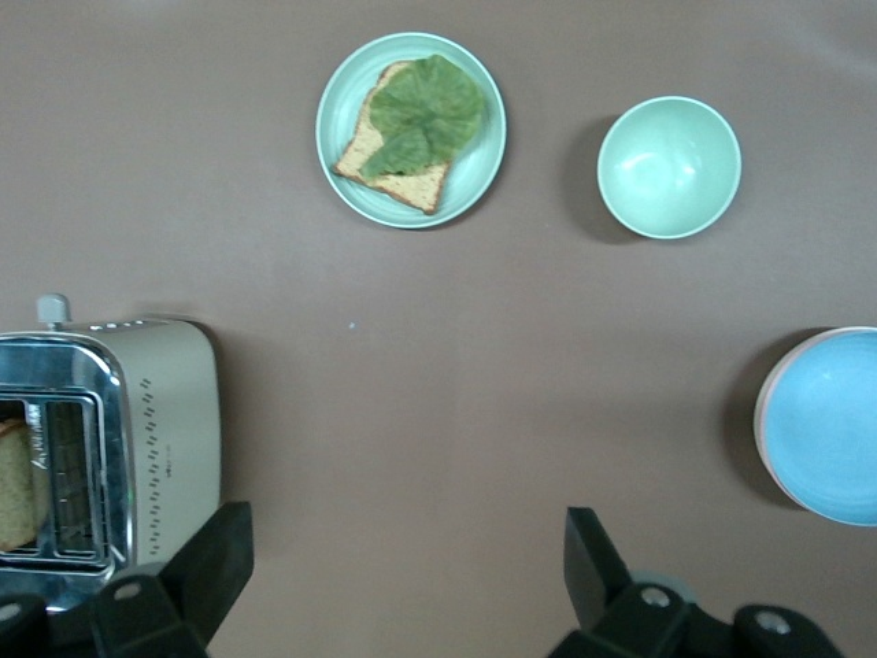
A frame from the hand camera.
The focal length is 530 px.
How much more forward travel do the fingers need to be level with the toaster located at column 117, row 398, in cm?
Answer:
28.0 centimeters forward.
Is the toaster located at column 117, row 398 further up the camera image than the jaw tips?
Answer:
Yes.
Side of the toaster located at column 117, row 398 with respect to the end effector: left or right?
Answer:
Left.
